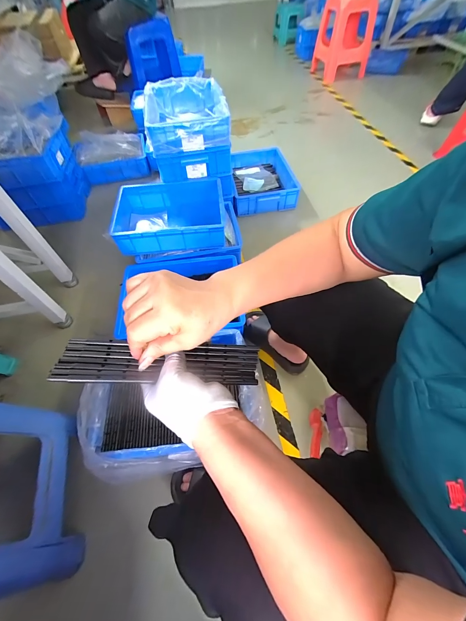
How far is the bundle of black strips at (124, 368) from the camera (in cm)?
30.7
